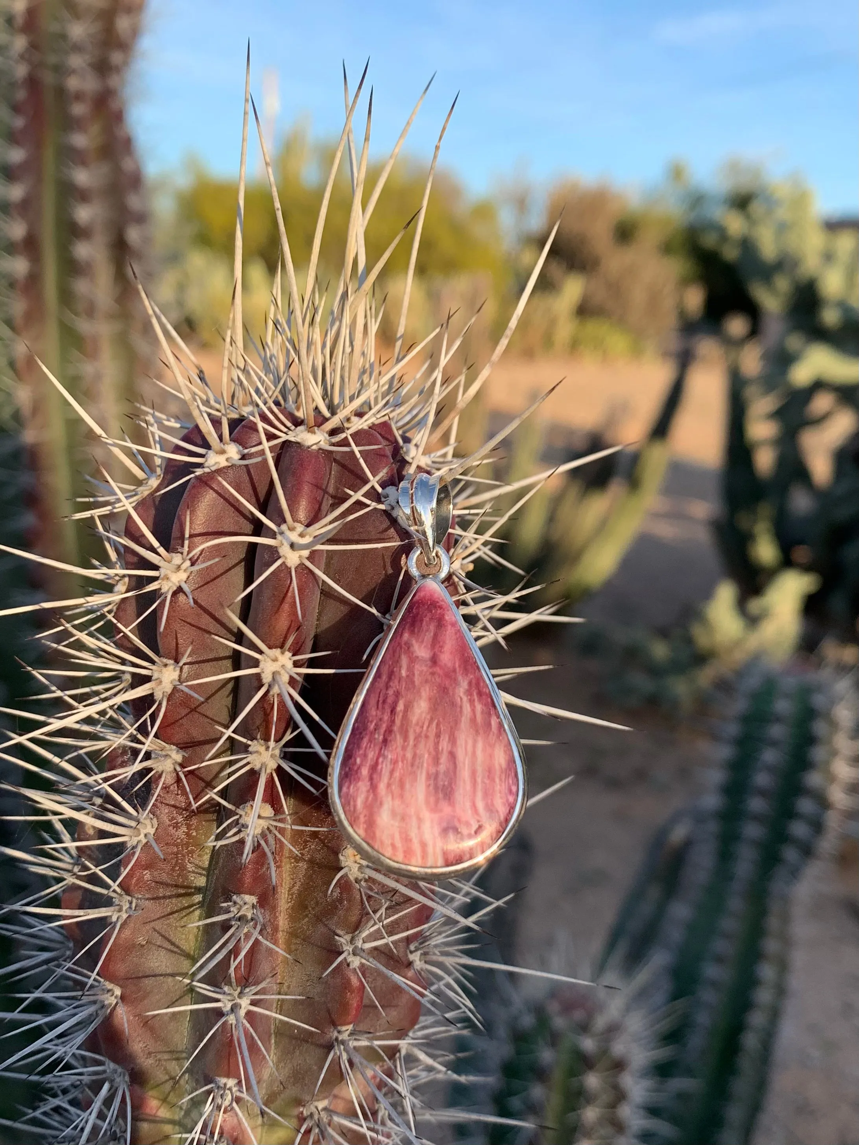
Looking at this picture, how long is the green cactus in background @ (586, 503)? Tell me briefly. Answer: 1.1 meters end to end.
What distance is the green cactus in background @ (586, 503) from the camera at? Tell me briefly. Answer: I'd estimate 4.1 meters.
